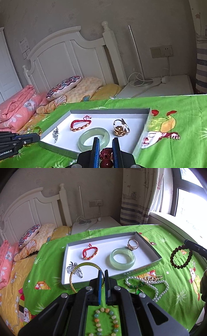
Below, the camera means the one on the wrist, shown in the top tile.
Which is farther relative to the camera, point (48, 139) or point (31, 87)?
point (31, 87)

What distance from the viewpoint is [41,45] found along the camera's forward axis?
147.9 cm

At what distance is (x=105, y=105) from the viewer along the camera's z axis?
0.486 meters

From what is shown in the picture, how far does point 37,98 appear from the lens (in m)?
1.304

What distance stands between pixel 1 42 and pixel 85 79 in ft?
6.492

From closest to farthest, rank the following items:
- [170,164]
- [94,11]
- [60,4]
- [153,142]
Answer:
[170,164], [153,142], [94,11], [60,4]

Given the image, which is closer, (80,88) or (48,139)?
(48,139)

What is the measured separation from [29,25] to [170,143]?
6.628 ft

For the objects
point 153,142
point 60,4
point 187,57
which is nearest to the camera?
point 153,142

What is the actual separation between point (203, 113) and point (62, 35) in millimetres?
1361

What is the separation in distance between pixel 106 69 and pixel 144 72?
0.335m

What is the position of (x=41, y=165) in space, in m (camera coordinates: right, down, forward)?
(-0.159, 0.198, 0.268)

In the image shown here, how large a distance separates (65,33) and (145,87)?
940mm

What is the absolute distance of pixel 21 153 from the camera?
33.7 centimetres

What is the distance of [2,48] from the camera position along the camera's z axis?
1.913 m

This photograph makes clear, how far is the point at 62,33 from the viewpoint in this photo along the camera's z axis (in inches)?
50.50

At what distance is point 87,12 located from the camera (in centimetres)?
113.5

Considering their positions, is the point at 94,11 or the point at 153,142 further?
the point at 94,11

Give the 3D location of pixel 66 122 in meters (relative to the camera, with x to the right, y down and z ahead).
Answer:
(-0.130, 0.130, 0.439)

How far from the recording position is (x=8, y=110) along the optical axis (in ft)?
3.237

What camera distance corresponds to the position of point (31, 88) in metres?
1.338

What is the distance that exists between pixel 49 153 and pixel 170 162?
0.986 ft

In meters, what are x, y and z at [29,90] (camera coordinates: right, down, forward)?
(-0.793, 0.038, 1.304)
